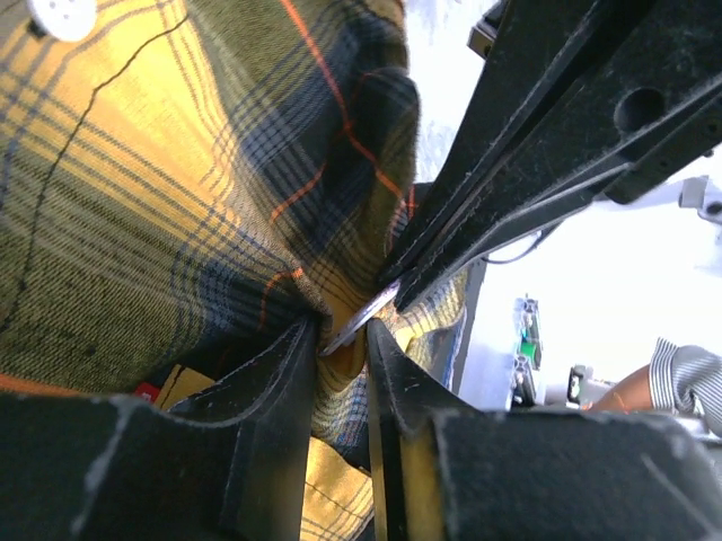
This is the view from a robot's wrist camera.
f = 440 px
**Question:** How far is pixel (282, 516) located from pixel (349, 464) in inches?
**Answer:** 4 in

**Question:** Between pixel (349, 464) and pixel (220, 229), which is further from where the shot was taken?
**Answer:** Pixel (349, 464)

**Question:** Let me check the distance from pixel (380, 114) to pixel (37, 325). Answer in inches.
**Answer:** 5 in

